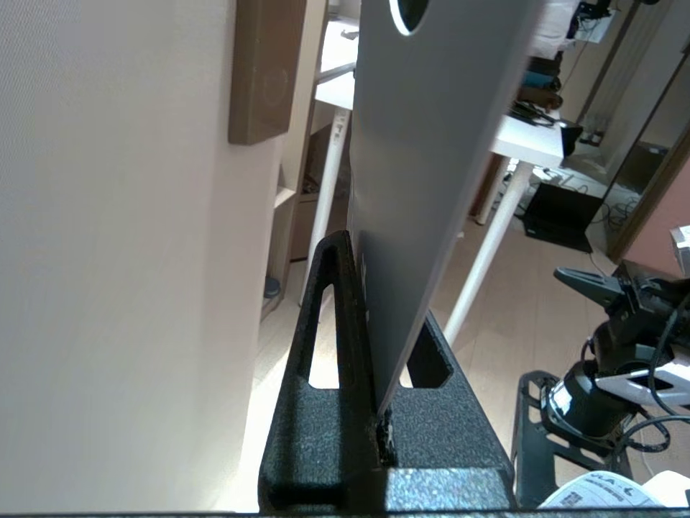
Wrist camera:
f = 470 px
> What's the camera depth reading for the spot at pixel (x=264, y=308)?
149cm
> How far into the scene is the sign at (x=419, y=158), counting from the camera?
7cm
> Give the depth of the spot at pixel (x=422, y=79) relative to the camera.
7cm
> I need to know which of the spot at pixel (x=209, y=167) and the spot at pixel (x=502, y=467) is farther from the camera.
The spot at pixel (x=209, y=167)
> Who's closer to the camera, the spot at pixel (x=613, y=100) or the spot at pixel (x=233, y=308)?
The spot at pixel (x=233, y=308)
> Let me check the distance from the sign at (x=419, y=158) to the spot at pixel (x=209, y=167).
37cm
